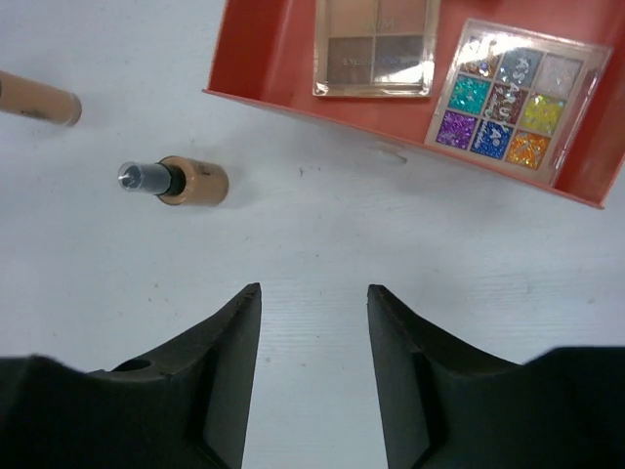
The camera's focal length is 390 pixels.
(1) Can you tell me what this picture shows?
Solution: Two black gripper fingers point toward a white surface with a couple of tan cosmetic containers and a red box holding two makeup palettes, one of them full of colourful glitter.
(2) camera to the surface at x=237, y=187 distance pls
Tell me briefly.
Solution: Relative to the camera, the surface at x=237, y=187 sits at a depth of 32.2 centimetres.
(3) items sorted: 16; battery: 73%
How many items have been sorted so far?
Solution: 16 items
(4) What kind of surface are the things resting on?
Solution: They are on a plain white surface with a few small marks.
